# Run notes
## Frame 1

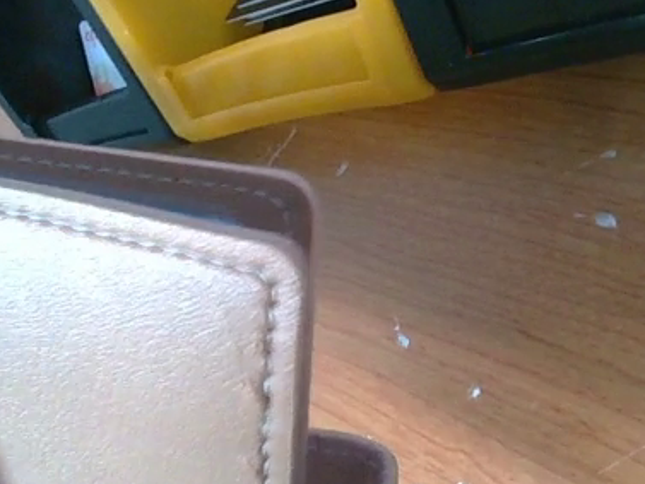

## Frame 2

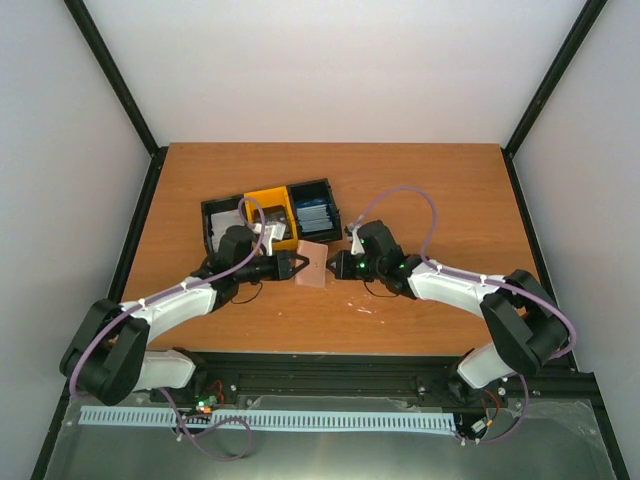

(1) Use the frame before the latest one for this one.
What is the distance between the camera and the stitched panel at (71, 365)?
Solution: The stitched panel at (71, 365) sits 8.3 centimetres from the camera.
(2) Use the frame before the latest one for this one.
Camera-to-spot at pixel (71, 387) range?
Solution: From where the picture was taken, the spot at pixel (71, 387) is about 8.4 centimetres away.
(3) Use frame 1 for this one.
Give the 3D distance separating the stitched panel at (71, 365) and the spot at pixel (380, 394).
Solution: From the stitched panel at (71, 365) to the spot at pixel (380, 394) it is 14.3 centimetres.
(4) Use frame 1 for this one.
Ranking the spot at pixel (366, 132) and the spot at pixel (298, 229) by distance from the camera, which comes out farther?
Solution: Between the spot at pixel (366, 132) and the spot at pixel (298, 229), the more distant from the lens is the spot at pixel (366, 132).
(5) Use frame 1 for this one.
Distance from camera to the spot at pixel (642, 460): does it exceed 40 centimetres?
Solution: No
